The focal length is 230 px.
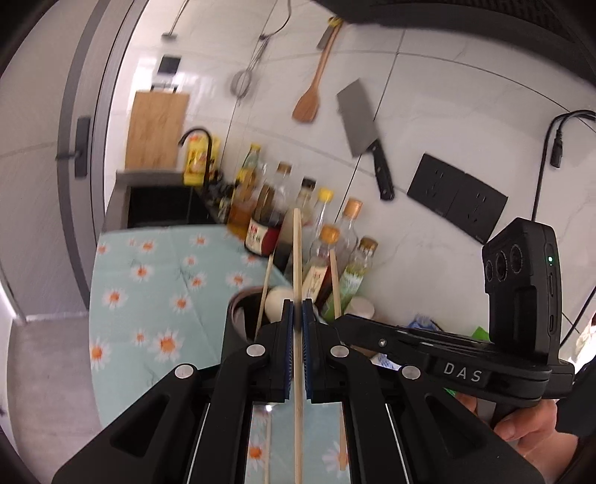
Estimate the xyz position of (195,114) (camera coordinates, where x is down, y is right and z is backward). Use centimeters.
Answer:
(-61.5, -47.7, -84.2)

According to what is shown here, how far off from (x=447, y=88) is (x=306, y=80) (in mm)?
428

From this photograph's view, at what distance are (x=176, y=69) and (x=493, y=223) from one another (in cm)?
117.0

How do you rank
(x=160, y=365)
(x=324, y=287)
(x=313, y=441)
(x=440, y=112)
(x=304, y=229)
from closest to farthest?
(x=313, y=441)
(x=160, y=365)
(x=440, y=112)
(x=324, y=287)
(x=304, y=229)

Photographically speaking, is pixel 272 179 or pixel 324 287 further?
pixel 272 179

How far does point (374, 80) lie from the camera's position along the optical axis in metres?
0.39

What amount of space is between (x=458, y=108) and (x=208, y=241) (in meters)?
0.68

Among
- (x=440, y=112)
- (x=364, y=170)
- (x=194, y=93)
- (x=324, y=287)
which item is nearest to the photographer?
(x=440, y=112)

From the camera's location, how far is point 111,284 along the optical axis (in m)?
0.36

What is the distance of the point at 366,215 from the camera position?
46.5 centimetres

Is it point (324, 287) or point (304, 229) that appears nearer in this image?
point (324, 287)

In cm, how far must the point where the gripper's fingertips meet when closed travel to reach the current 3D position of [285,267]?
45.3

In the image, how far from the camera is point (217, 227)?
70.6 centimetres

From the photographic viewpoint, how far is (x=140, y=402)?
0.150 ft

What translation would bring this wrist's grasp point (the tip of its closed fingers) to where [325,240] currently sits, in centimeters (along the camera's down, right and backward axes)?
(-5.0, 4.7, -28.8)

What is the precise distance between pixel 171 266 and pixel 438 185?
0.58m

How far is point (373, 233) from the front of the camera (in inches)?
17.97

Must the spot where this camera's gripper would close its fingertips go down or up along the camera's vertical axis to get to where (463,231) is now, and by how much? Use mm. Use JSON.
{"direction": "up", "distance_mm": 64}

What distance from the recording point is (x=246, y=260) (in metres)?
0.60

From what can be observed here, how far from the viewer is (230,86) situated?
2.768ft

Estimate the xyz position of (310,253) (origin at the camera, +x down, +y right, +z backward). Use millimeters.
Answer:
(8, 21, -445)

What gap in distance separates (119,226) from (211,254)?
318mm

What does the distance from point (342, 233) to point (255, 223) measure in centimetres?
24.9

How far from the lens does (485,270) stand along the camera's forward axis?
15.0cm

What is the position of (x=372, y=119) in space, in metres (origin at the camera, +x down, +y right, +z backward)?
(-0.267, 0.150, -0.404)

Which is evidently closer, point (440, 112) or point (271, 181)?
point (440, 112)

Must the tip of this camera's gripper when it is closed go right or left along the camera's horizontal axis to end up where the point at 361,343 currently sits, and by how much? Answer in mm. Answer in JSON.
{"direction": "right", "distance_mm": 42}
